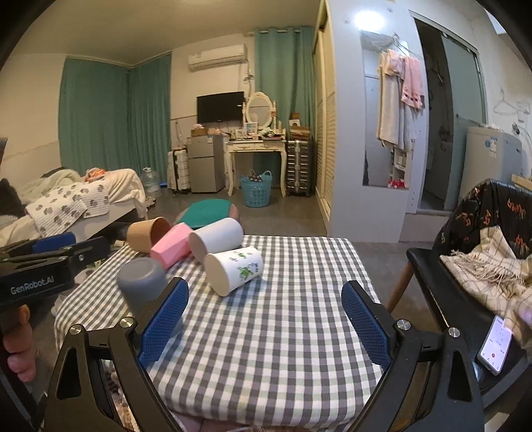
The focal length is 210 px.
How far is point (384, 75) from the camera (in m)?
0.92
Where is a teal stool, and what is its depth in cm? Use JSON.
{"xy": [205, 212], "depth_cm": 79.3}
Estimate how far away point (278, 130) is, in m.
2.48
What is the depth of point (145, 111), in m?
2.76
